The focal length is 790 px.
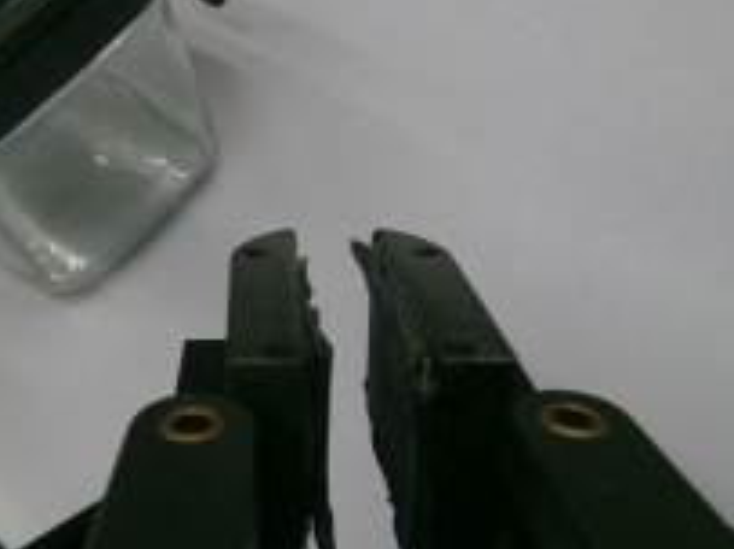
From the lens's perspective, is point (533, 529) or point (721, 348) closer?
point (533, 529)

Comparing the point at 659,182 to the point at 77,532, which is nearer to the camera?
the point at 77,532

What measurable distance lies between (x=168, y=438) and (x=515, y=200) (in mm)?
168

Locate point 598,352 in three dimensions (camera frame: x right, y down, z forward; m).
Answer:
(0.055, 0.018, 0.199)

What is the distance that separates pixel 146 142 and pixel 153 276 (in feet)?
0.123

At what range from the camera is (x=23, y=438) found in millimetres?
194

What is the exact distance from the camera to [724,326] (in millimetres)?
201

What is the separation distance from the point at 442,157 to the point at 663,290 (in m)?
0.068

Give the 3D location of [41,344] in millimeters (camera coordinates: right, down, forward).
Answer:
(-89, 19, 207)

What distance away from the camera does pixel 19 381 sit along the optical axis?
20.2 centimetres

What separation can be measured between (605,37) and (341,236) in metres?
0.106

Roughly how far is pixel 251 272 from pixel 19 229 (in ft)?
0.429

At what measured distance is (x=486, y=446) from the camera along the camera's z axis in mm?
78

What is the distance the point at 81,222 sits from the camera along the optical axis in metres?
0.212

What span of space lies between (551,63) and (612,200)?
52mm

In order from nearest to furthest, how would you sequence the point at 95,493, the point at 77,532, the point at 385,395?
the point at 77,532 < the point at 385,395 < the point at 95,493

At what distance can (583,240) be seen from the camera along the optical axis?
0.704 feet

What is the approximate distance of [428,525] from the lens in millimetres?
80

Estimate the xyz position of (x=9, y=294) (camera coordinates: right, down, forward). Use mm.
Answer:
(-103, 6, 216)

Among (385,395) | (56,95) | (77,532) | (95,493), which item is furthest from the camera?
(95,493)

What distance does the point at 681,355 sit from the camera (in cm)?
19.8

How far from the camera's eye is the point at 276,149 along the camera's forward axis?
23.5 centimetres

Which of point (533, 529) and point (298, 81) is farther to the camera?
point (298, 81)
